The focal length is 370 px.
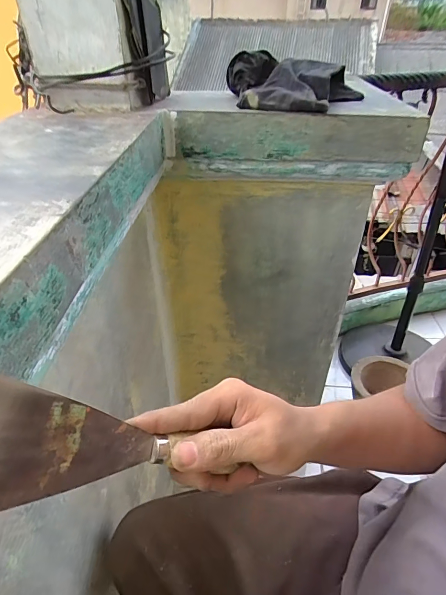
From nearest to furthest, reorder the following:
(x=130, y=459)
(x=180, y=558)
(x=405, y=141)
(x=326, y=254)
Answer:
(x=130, y=459) < (x=180, y=558) < (x=405, y=141) < (x=326, y=254)

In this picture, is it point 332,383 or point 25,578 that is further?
point 332,383

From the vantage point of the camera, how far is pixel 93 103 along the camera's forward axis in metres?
0.584

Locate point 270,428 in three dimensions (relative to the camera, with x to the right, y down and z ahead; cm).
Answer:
(3.1, 8.6, 24.2)

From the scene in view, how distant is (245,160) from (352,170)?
19.3 centimetres

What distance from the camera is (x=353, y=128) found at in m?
0.610

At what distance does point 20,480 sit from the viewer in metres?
0.186

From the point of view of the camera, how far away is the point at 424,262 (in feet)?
4.094

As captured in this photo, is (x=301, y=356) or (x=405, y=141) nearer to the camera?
(x=405, y=141)

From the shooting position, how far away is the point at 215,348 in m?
0.994

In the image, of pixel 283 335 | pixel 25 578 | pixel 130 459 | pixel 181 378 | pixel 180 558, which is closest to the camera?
pixel 130 459

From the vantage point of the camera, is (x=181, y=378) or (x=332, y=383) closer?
(x=181, y=378)

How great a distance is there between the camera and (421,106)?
1.288m

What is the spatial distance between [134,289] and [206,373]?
1.693ft

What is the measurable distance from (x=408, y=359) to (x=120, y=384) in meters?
1.221

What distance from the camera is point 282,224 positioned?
0.770 meters

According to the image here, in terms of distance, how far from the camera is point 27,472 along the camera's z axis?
18.8 centimetres

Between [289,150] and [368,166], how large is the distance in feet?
0.476

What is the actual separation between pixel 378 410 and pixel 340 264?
520mm

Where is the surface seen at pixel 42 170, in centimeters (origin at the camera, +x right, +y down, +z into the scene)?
(-18.4, -12.9, 37.5)

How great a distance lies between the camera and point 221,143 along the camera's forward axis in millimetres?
633

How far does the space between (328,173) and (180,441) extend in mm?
581

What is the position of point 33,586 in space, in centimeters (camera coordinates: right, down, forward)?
(-17.0, 25.8, 32.9)
